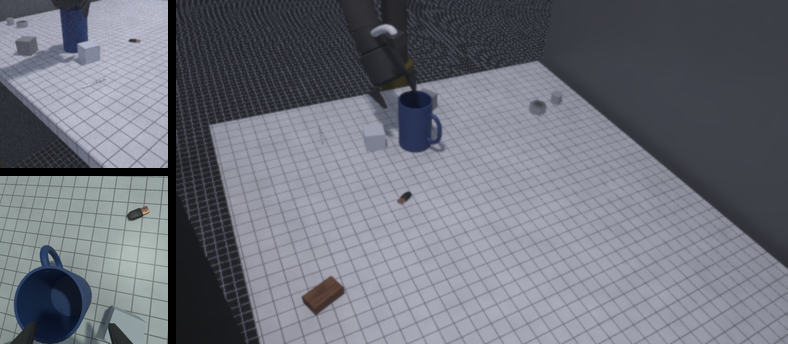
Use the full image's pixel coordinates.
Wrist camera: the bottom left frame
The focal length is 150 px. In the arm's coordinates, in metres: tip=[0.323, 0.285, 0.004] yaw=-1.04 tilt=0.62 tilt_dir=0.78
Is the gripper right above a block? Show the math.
Block: pixel (125, 325)
Spot straight below the gripper: (83, 308)
Gap right in the image ≈ 0.057 m
Gap up in the image ≈ -0.013 m
Image right, in the arm's axes = (cos(yaw), sin(yaw)) = (cos(-1.04), sin(-1.04)) = (0.506, -0.862)
Image up, in the arm's axes = (-sin(yaw), cos(yaw)) = (0.862, 0.506)
Move = gap right × image right + gap up × image up = 0.057 × (0.506, -0.862) + (-0.013) × (0.862, 0.506) = (0.018, -0.056) m
Goal = tip + move = (0.323, 0.285) + (0.018, -0.056) = (0.341, 0.229) m
Length of the move = √(0.018² + (-0.056)²) = 0.059 m
Lined up (within 0.02 m)? 0.059 ≥ 0.02, so no
